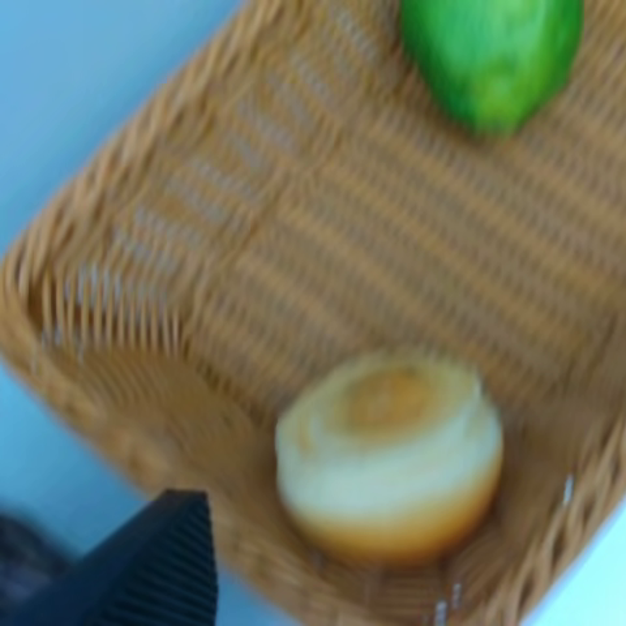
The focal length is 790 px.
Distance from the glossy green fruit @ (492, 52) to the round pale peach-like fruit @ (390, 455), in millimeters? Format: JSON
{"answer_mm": 129}
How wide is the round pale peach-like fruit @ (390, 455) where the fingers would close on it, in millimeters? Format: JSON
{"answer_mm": 69}
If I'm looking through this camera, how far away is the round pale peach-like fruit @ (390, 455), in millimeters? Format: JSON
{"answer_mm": 228}
